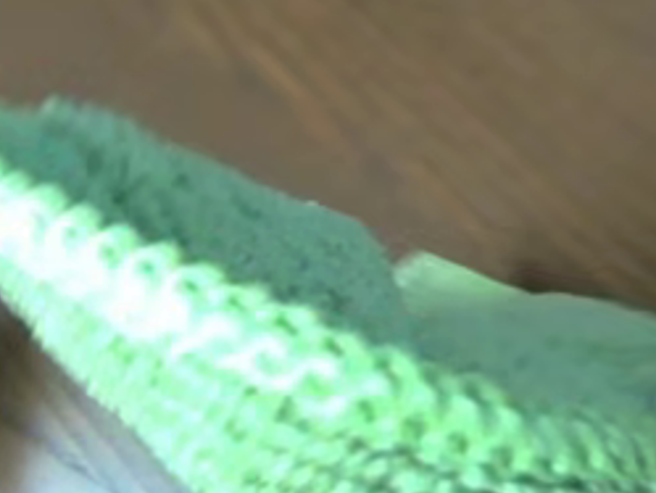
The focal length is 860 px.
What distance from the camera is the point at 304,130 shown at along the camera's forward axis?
16.44 inches

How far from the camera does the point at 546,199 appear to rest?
384mm

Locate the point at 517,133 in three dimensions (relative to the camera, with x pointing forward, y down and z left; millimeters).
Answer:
(397, -54, -91)

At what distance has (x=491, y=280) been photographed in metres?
0.366

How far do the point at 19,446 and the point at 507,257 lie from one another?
0.231 m

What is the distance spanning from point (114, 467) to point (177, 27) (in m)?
0.219

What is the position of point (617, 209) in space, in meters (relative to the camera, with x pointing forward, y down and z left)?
(0.377, -0.017, -0.132)

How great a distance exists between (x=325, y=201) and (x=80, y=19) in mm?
174

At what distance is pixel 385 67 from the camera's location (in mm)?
420

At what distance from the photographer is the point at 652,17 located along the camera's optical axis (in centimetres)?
40.2

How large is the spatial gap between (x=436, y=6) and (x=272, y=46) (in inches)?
3.37

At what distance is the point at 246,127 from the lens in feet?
1.389

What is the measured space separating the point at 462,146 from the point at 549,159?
4.1 centimetres

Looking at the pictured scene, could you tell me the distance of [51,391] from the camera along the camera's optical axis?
1.317 ft

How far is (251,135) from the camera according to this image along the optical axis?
1.384 feet

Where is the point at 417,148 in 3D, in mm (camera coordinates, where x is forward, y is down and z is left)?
(404, -47, -43)

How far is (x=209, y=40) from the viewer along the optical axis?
44.4cm
